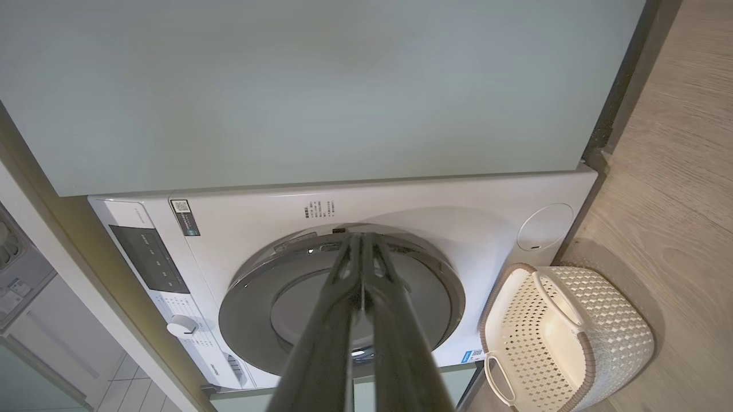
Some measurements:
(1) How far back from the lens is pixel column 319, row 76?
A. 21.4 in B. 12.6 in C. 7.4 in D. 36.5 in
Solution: B
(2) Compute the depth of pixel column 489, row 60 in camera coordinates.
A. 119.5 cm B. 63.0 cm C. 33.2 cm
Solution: C
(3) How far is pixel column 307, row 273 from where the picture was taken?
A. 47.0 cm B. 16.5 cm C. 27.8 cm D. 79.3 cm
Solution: A
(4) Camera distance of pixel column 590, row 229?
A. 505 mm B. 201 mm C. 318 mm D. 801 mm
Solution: A
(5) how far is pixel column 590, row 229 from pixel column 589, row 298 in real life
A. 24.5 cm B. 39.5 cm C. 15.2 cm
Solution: C
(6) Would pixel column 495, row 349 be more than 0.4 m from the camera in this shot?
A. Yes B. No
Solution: A
